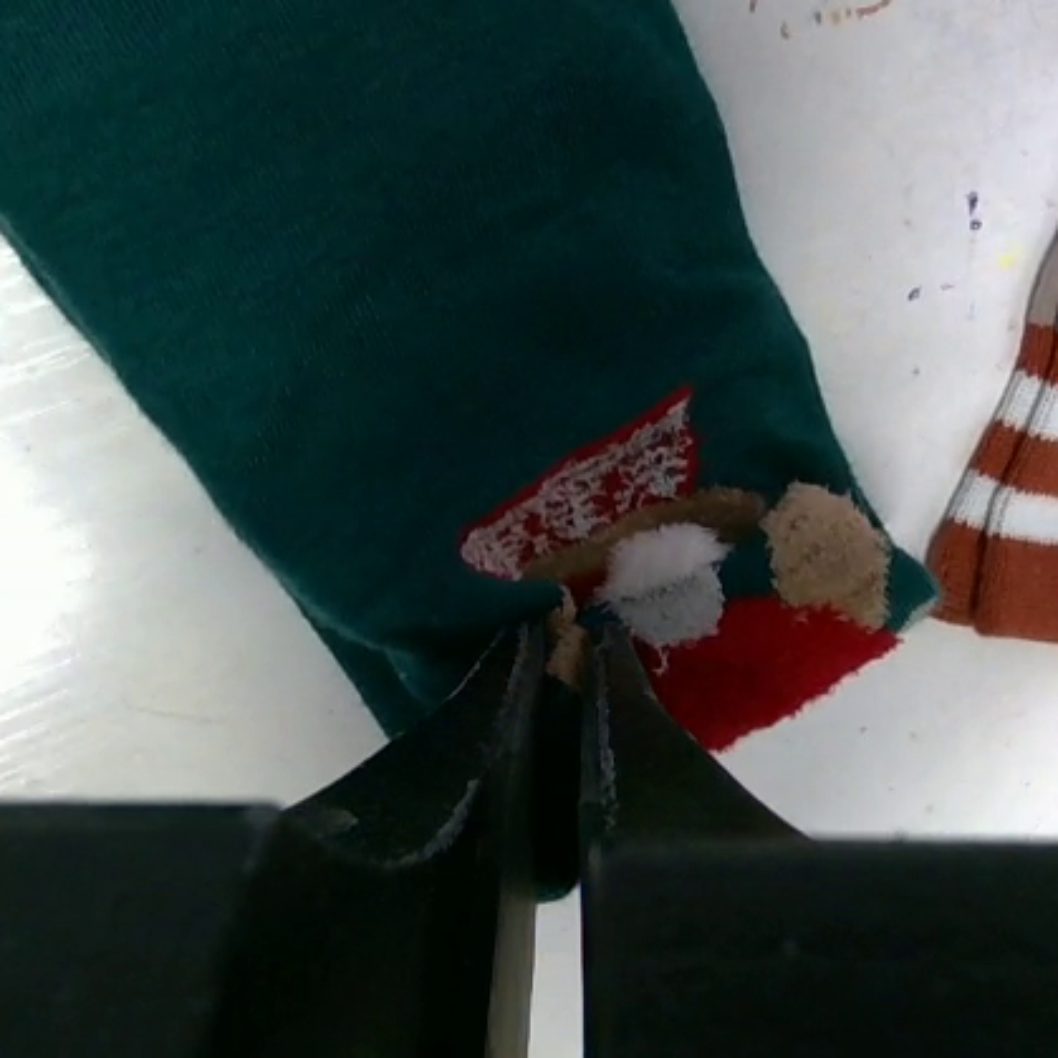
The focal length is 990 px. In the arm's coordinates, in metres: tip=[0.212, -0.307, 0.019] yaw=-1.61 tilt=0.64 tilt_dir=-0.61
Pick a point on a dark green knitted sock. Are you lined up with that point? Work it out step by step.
Dark green knitted sock: pixel (372, 183)
Going straight down, the gripper lands at: (546, 607)
Offset right in the picture ≈ -0.025 m
Offset up in the picture ≈ 0.066 m
Picture right, in the arm's axes = (cos(yaw), sin(yaw)) = (cos(-1.61), sin(-1.61)) = (-0.039, -0.999)
Picture up, in the arm's axes = (-sin(yaw), cos(yaw)) = (0.999, -0.039)
Move = offset right · picture right + offset up · picture up = -0.025 · (-0.039, -0.999) + 0.066 · (0.999, -0.039) = (0.067, 0.022) m
New position = tip + move = (0.212, -0.307) + (0.067, 0.022) = (0.279, -0.285) m
Length of the move = √(0.067² + 0.022²) = 0.071 m
Lined up (within 0.02 m)? 0.071 ≥ 0.02, so no
